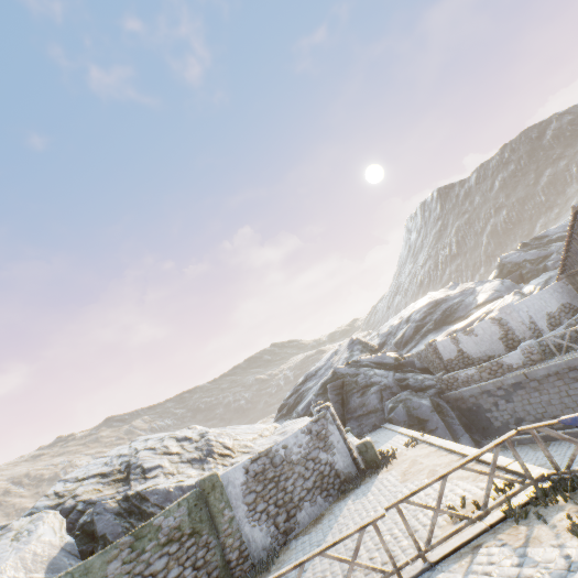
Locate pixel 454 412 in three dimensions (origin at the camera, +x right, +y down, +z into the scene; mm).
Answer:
(10214, 7587, 21821)

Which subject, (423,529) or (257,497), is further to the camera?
(257,497)

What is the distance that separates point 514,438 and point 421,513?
12578 mm

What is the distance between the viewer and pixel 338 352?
115ft

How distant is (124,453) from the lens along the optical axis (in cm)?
2235

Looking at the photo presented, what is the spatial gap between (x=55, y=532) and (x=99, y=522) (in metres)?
1.56

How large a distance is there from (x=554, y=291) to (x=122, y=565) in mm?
23392

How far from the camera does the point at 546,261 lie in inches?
1348

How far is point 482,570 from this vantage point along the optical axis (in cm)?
641

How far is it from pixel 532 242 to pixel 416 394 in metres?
26.9

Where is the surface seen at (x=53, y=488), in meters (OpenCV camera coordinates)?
(-12.11, 10.25, 18.97)

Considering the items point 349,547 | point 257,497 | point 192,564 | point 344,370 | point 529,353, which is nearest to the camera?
point 349,547

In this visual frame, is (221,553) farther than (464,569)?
Yes

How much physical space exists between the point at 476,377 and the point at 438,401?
9.85 feet

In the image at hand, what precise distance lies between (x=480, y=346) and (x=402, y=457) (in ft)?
31.4

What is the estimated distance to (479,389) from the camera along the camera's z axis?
20106 millimetres

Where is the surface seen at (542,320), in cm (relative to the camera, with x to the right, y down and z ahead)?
(1378, 173, 1888)

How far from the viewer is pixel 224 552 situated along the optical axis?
1147 centimetres

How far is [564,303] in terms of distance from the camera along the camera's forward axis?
19.7 m

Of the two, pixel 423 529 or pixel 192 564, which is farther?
pixel 192 564

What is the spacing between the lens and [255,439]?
83.5 feet

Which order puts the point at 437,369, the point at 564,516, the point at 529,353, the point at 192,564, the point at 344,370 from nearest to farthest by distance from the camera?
1. the point at 564,516
2. the point at 192,564
3. the point at 529,353
4. the point at 437,369
5. the point at 344,370

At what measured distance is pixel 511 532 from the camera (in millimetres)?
6959
